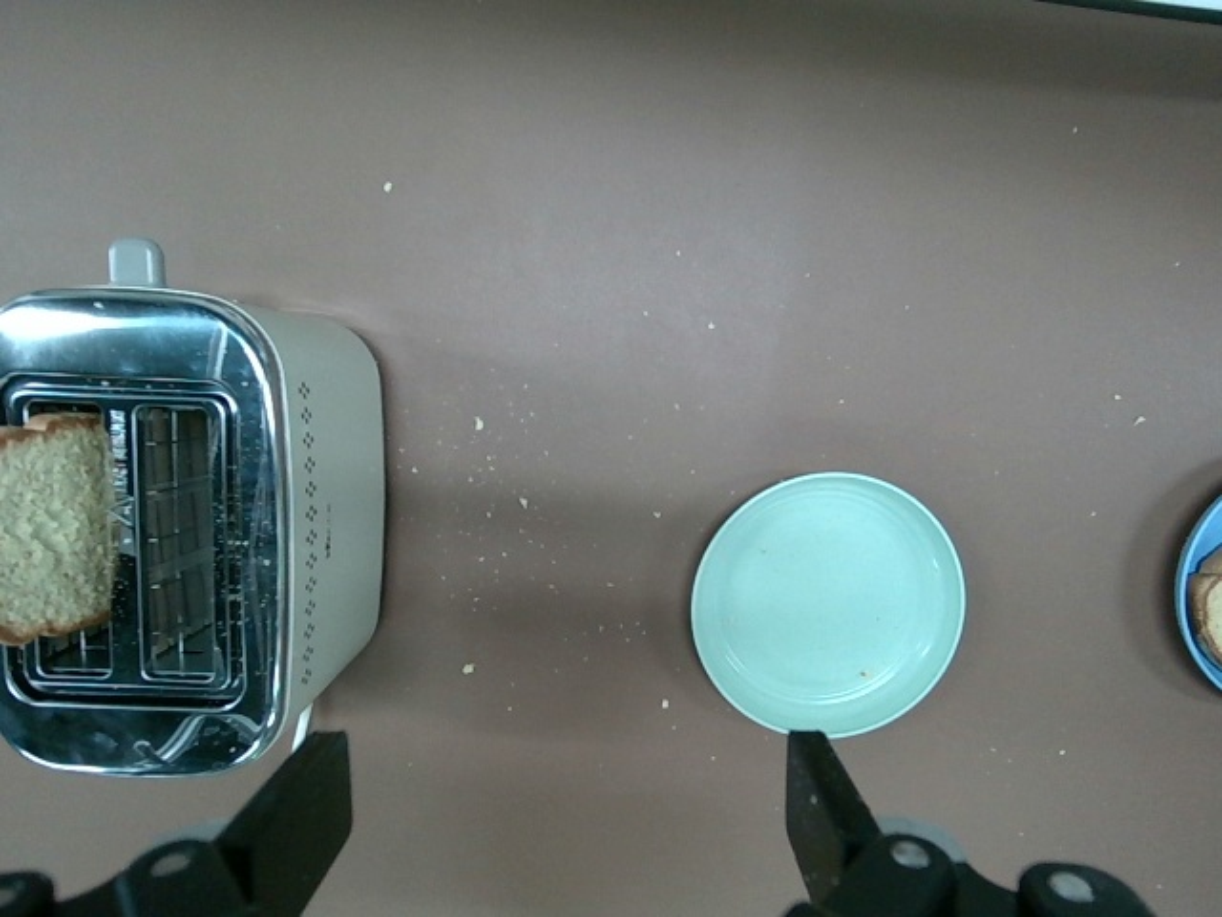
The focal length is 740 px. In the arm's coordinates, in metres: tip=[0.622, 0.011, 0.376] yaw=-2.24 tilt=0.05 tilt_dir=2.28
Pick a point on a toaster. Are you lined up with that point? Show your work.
Toaster: at (182, 526)
Where the gripper would land: (609, 478)
Gap right in the picture ≈ -0.214 m
Gap up in the picture ≈ 0.006 m, after correcting for the viewing angle (in raw pixels, the point is below the landing spot)
Picture right, in the arm's axes = (cos(yaw), sin(yaw)) = (cos(-2.24), sin(-2.24)) = (-0.620, -0.784)
Picture up, in the arm's axes = (-sin(yaw), cos(yaw)) = (0.784, -0.620)
Move = gap right × picture right + gap up × picture up = -0.214 × (-0.620, -0.784) + 0.006 × (0.784, -0.620) = (0.137, 0.164) m
Goal = tip + move = (0.622, 0.011) + (0.137, 0.164) = (0.759, 0.175) m
Length of the move = √(0.137² + 0.164²) = 0.214 m
Lined up (within 0.02 m)? 0.214 ≥ 0.02, so no
